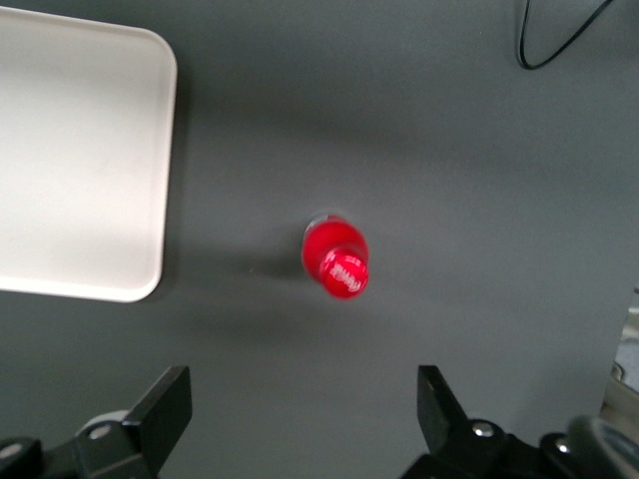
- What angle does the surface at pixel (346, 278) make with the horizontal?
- 9°
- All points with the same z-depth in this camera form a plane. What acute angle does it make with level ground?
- 7°
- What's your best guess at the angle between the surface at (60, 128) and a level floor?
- 1°
